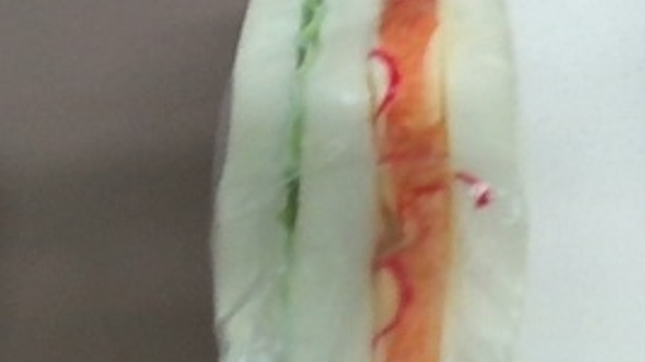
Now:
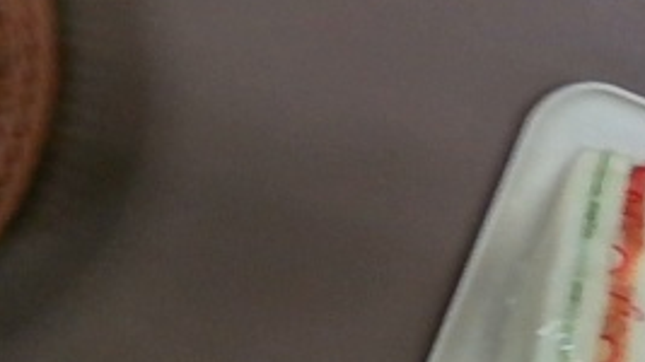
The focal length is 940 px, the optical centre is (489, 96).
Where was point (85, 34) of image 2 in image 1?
out of view
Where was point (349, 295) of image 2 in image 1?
hidden
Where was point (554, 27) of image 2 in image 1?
out of view
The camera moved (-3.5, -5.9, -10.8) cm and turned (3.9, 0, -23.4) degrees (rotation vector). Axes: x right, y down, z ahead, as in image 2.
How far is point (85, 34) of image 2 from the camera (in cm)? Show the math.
Same point in image 1: out of view, so can't triangulate
Depth by eye ≈ 46.7 cm
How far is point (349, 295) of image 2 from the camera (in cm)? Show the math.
Same point in image 1: hidden, so can't triangulate
Depth by eye ≈ 47.2 cm
